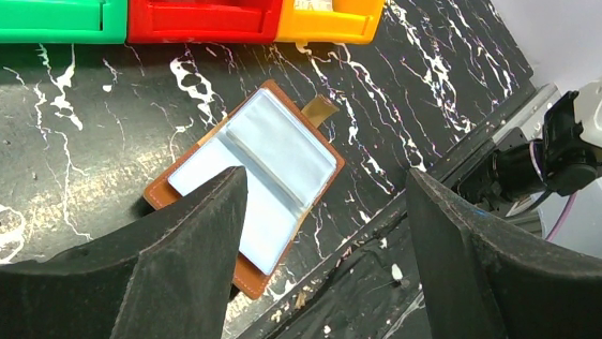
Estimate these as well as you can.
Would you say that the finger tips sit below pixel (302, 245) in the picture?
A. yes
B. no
B.
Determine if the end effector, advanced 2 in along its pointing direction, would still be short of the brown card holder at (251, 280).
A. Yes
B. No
B.
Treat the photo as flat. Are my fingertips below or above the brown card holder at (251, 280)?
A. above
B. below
A.
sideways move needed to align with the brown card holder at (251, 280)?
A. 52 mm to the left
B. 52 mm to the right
A.
